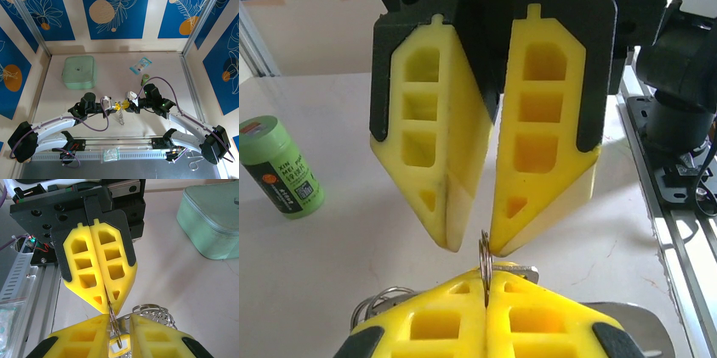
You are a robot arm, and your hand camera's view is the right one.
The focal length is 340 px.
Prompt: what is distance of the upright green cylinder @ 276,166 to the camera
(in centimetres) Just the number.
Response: 32.6

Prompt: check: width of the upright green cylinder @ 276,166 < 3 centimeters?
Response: No

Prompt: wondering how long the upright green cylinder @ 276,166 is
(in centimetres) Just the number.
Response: 11.6

